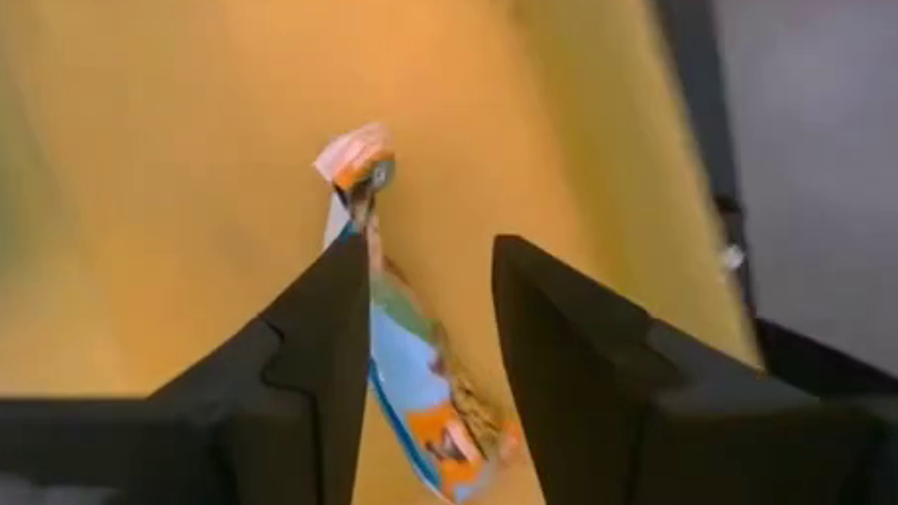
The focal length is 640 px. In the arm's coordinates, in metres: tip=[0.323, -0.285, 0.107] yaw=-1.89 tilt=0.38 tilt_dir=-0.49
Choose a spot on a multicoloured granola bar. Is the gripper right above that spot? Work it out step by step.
Multicoloured granola bar: at (393, 346)
Spot straight below the gripper: (370, 224)
Offset right in the picture ~ 0.005 m
Offset up in the picture ~ -0.035 m
Picture right, in the arm's axes = (cos(yaw), sin(yaw)) = (cos(-1.89), sin(-1.89)) = (-0.314, -0.949)
Picture up, in the arm's axes = (-sin(yaw), cos(yaw)) = (0.949, -0.314)
Move = offset right * picture right + offset up * picture up = 0.005 * (-0.314, -0.949) + (-0.035) * (0.949, -0.314) = (-0.035, 0.006) m
Goal = tip + move = (0.323, -0.285) + (-0.035, 0.006) = (0.288, -0.279) m
Distance to move = sqrt((-0.035)**2 + 0.006**2) = 0.036 m
Lined up (within 0.02 m)? 0.036 >= 0.02, so no
